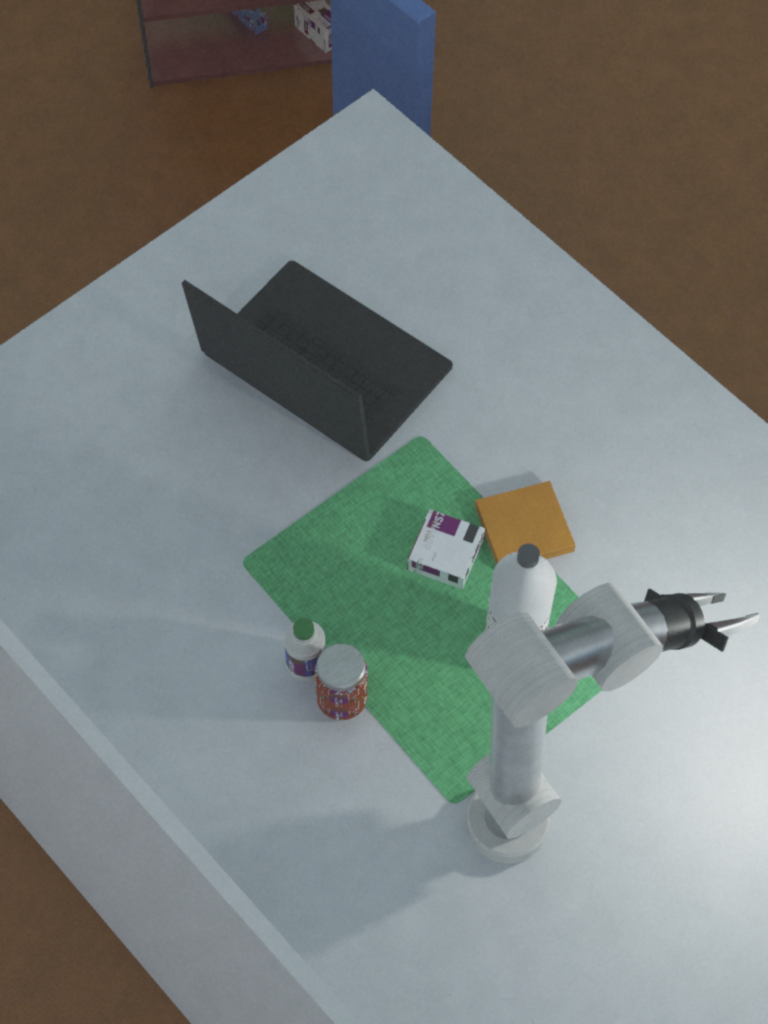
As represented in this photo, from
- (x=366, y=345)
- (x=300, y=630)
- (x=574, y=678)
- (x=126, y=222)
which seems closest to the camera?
(x=574, y=678)

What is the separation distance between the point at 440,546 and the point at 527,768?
54.6 cm

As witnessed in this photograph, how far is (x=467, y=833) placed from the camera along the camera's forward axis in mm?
2561

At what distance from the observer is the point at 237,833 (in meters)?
2.563

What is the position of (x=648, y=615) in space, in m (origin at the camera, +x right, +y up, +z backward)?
(0.319, -0.125, -2.195)

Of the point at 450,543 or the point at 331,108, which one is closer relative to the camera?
the point at 450,543

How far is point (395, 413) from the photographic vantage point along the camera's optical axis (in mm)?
2886

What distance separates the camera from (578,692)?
2.669m

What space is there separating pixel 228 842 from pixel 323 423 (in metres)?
0.677

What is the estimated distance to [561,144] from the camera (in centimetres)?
426.1

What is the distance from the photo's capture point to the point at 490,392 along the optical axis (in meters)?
2.920

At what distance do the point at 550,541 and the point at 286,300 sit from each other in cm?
61.4

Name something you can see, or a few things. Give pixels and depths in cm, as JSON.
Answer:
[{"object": "bottle", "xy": [303, 648], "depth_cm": 259.3}, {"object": "box", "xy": [445, 549], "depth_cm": 273.8}]

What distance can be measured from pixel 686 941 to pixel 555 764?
30.7 cm

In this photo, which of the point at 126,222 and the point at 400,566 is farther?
the point at 126,222

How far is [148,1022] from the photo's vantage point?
129.03 inches

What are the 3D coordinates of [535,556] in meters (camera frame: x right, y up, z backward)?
(0.202, -0.059, -2.426)

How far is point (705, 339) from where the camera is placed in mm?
4000
